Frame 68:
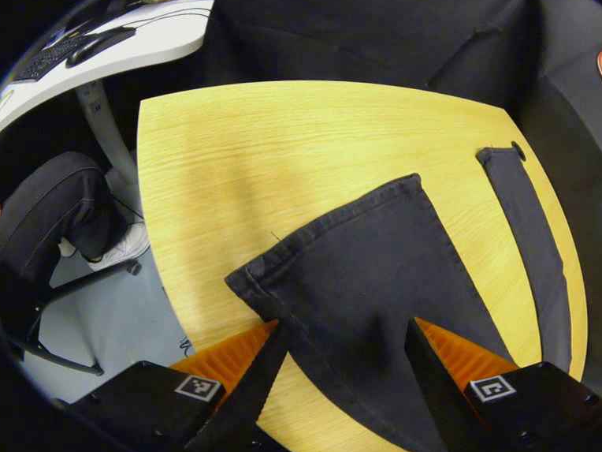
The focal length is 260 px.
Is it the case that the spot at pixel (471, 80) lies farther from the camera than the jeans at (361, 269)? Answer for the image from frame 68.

Yes

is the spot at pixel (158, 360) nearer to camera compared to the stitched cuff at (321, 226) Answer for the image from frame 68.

No

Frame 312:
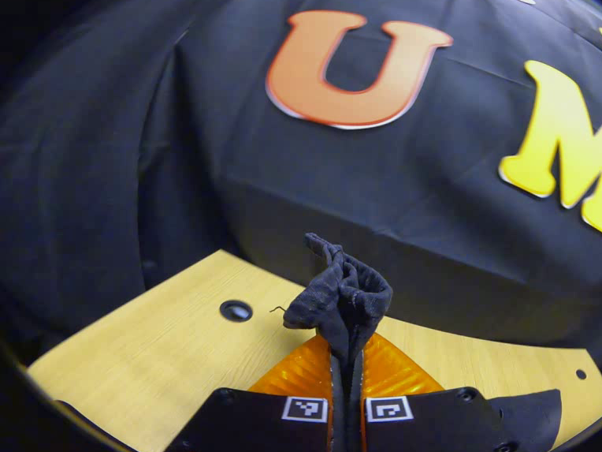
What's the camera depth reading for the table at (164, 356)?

23 cm

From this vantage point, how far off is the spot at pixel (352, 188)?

34 cm

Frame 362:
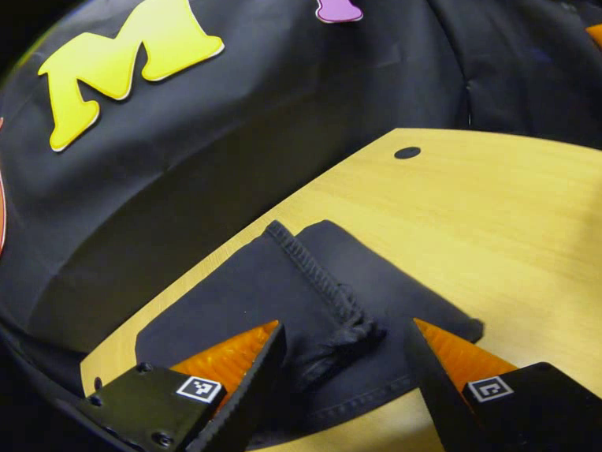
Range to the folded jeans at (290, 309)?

22 cm

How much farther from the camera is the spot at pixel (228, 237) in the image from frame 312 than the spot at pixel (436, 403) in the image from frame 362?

39 cm

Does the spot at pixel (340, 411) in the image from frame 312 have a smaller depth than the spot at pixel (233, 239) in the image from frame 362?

Yes

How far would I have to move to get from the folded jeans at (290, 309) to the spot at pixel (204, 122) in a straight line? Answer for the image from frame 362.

33 cm

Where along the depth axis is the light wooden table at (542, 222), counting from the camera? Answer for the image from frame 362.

17 cm

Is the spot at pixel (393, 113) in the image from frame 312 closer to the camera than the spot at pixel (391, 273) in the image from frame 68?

No

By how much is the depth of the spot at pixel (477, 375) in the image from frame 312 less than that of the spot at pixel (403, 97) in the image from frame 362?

25 cm

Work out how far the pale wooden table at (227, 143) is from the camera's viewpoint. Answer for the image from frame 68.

18 cm

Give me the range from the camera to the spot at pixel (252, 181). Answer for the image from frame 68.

18 cm

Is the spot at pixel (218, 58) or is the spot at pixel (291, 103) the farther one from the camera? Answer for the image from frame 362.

The spot at pixel (291, 103)

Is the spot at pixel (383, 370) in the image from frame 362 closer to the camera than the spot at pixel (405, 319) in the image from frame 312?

Yes

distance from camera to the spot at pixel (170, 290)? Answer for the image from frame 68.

14 cm

